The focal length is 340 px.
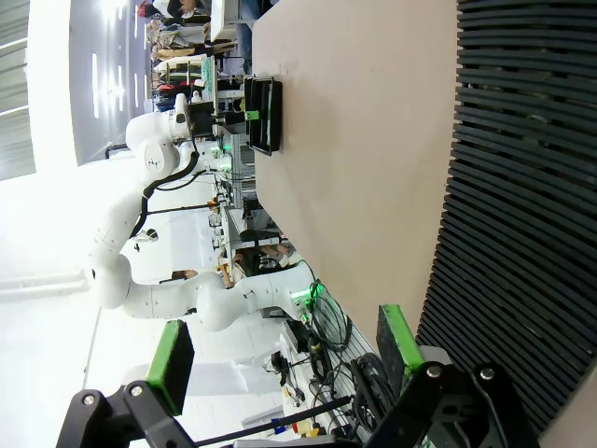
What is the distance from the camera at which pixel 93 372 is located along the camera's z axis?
287.6 cm

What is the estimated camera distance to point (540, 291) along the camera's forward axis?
0.191 meters

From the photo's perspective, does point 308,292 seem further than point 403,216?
Yes

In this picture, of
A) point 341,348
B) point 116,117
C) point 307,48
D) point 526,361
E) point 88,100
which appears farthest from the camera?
point 116,117

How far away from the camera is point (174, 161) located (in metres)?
0.820

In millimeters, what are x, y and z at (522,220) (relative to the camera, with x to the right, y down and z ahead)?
(158, -8, 202)

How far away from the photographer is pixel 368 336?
1.618ft

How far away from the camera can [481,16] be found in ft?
0.625

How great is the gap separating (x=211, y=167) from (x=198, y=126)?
1906 millimetres

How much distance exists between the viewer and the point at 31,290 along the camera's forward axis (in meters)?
3.578

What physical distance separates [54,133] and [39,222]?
45.80 inches

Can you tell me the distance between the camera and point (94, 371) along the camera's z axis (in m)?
2.889

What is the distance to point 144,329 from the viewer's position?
139.03 inches

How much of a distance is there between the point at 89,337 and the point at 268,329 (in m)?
2.135

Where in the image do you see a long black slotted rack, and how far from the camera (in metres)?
(522, 187), 0.201 metres

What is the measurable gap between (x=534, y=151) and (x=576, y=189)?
0.041 metres

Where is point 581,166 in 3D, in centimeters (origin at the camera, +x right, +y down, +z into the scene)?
(16.9, -3.9, 14.8)

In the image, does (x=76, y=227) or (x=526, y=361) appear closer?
(x=526, y=361)
